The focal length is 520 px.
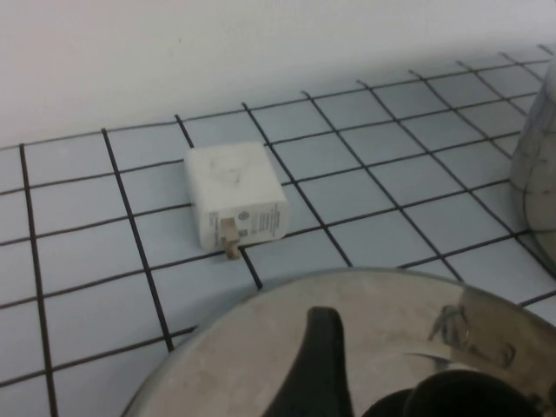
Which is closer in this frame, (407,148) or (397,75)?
(407,148)

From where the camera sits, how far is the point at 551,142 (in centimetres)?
26.1

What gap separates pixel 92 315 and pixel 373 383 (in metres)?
0.124

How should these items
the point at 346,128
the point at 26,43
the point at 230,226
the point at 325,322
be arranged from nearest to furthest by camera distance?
the point at 325,322 < the point at 230,226 < the point at 26,43 < the point at 346,128

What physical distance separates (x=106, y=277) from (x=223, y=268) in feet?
0.183

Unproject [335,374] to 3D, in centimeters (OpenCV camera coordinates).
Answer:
(1.0, 2.5, 8.2)

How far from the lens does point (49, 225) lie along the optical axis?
10.93 inches

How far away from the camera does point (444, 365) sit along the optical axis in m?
0.222

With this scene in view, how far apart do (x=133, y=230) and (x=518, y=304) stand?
0.643ft

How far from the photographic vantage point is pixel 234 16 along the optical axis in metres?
0.356

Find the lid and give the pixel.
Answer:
[261,347]

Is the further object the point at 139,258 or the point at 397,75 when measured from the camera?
the point at 397,75

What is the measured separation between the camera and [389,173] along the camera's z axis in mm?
333

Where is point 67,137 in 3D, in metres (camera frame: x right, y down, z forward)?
(-0.137, -0.052, 0.348)

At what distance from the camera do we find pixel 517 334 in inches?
8.76

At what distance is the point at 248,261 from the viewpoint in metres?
0.265

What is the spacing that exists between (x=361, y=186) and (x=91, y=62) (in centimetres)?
18.8

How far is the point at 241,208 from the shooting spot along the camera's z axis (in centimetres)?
25.7

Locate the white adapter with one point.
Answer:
(234, 197)
